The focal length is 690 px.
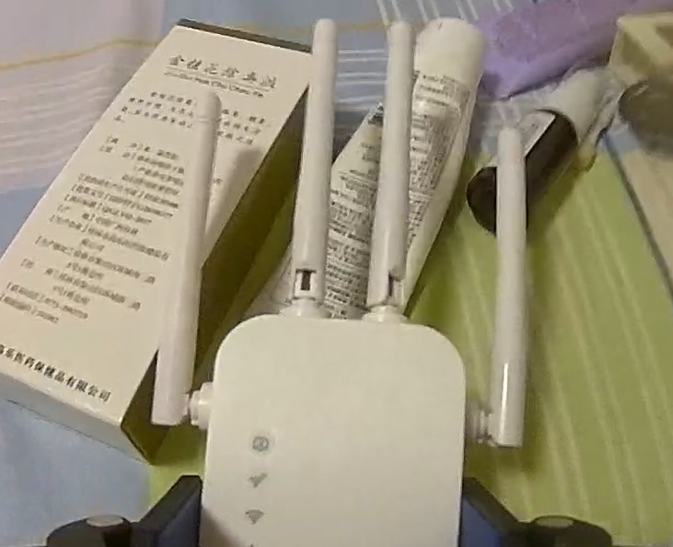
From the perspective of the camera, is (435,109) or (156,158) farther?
(435,109)

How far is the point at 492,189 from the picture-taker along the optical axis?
0.216 metres

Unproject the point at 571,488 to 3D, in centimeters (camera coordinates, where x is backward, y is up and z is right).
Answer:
(-18.5, -6.2, 6.9)

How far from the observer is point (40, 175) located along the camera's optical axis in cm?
24.4

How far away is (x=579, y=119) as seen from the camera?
23.8 centimetres

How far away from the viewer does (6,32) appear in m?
0.290

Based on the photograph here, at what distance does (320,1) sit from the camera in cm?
29.5

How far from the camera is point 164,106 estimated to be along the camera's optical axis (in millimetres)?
211

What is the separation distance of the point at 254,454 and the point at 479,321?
102 mm

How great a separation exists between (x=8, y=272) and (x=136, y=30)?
0.152 meters

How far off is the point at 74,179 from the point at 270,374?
10.0 cm

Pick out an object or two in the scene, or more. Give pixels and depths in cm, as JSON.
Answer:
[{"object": "repeater", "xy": [329, 477], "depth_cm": 13.1}]

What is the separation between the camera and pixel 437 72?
23.6 cm

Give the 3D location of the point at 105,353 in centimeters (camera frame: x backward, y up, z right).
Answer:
(-16.7, -2.0, -5.9)

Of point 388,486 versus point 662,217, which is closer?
point 388,486

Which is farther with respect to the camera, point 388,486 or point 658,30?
point 658,30

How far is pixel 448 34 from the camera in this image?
0.243 meters

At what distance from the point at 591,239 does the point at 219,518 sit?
0.535 ft
